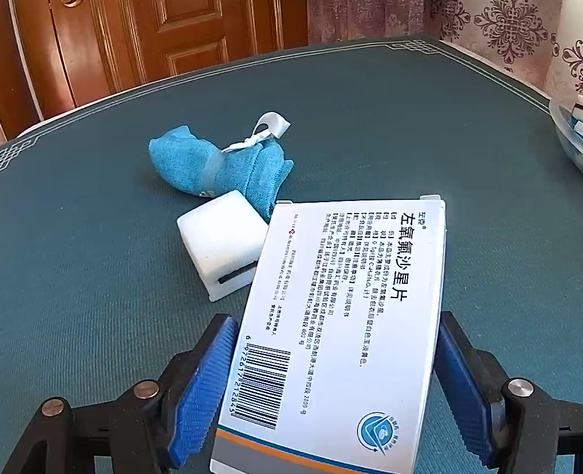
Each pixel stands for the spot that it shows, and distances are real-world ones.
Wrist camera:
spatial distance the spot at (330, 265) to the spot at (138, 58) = 0.985 m
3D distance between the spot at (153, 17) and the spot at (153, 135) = 0.687 m
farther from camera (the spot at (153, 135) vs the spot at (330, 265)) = the spot at (153, 135)
